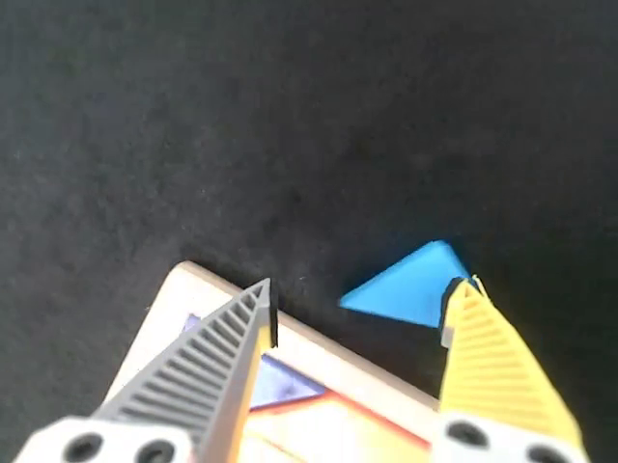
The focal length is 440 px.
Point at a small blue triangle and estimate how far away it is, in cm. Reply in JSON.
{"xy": [405, 290], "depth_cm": 13.5}
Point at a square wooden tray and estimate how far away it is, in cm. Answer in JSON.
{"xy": [357, 377], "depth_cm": 13.9}
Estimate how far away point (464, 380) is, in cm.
9.0
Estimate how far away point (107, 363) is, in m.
0.15
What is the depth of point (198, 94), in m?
0.13
